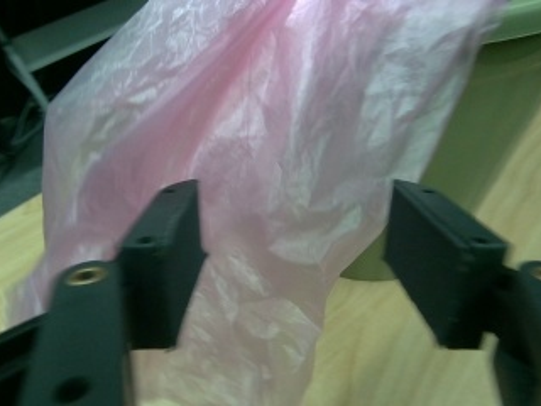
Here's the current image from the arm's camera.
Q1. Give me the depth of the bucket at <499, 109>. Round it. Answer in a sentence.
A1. The camera sees the bucket at <499, 109> at a depth of 0.16 m.

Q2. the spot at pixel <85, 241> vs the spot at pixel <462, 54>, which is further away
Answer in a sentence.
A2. Depth comparison of the spot at pixel <85, 241> and the spot at pixel <462, 54>: the farther is the spot at pixel <85, 241>.

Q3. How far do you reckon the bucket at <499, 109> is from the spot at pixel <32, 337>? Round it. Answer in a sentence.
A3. Taking depth into account, the bucket at <499, 109> and the spot at pixel <32, 337> are 0.18 m apart.

